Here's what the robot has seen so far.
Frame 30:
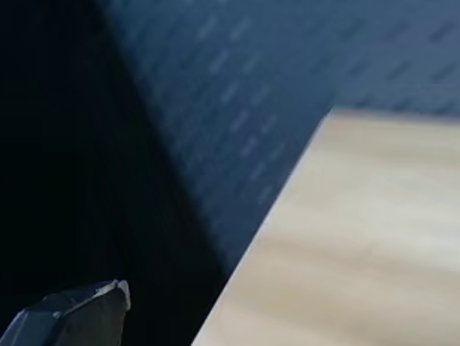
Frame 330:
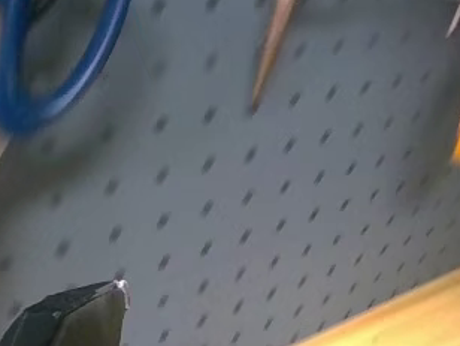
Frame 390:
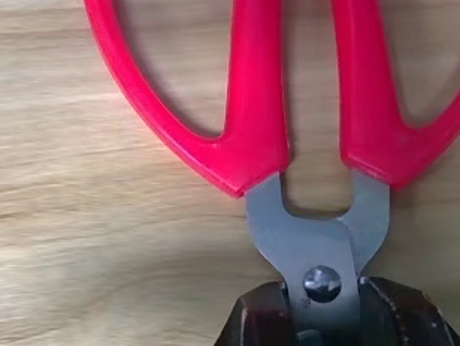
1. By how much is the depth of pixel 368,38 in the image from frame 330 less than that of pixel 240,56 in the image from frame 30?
10.3 cm
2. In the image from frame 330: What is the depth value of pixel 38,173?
23.5 cm
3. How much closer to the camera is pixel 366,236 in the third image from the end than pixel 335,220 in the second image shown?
5.1 cm
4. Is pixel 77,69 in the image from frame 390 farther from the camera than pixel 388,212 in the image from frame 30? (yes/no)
no
